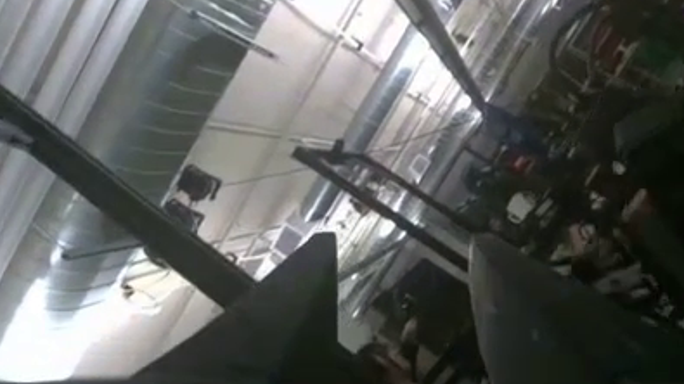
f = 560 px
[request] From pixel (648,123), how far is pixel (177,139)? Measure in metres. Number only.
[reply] 2.75
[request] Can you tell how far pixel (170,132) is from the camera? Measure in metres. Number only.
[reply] 2.80
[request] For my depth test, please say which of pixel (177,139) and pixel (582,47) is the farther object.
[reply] pixel (582,47)
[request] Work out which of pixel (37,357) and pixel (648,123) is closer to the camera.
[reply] pixel (648,123)
